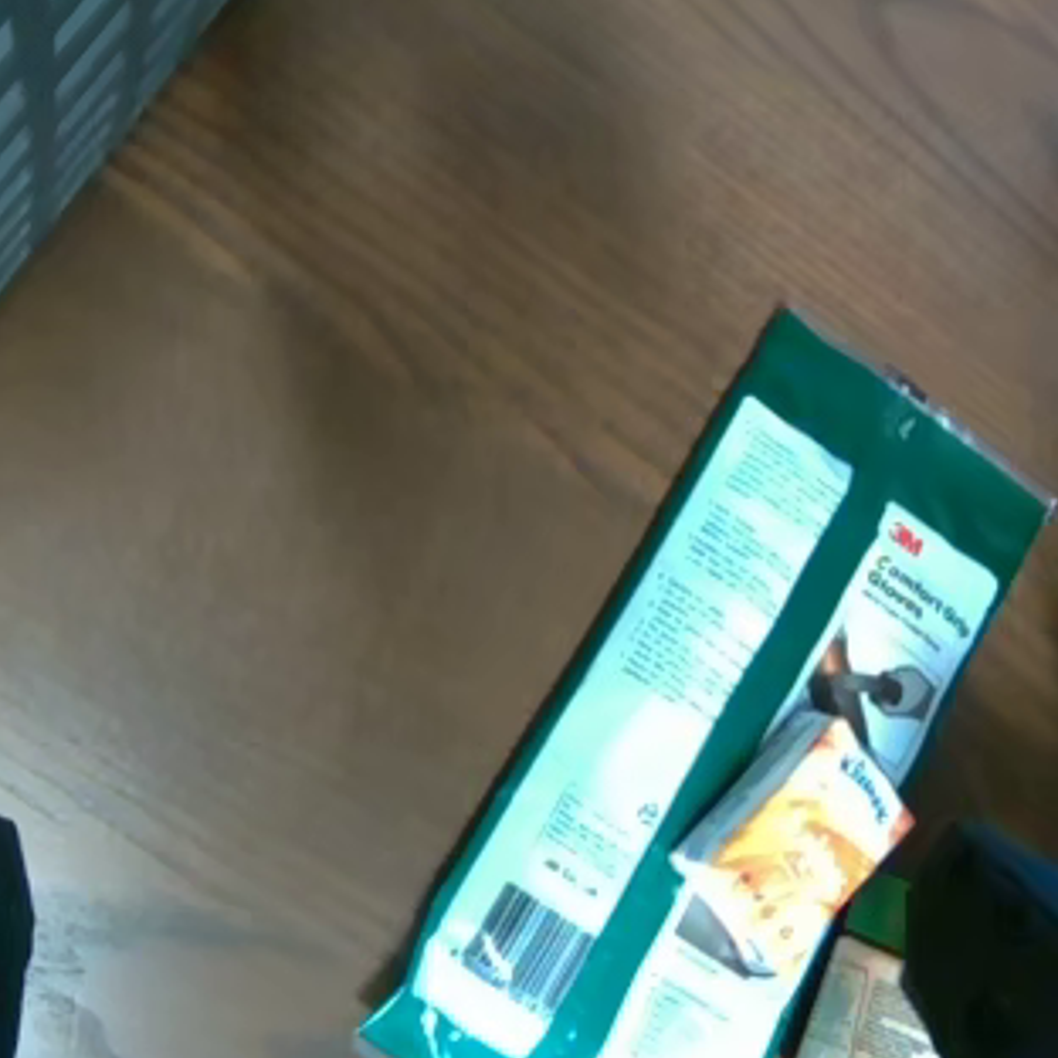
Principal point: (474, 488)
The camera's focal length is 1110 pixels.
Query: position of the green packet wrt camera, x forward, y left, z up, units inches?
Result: (16.3, -5.4, -0.7)
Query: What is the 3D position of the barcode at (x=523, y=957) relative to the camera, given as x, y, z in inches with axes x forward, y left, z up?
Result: (14.2, -0.6, -6.1)
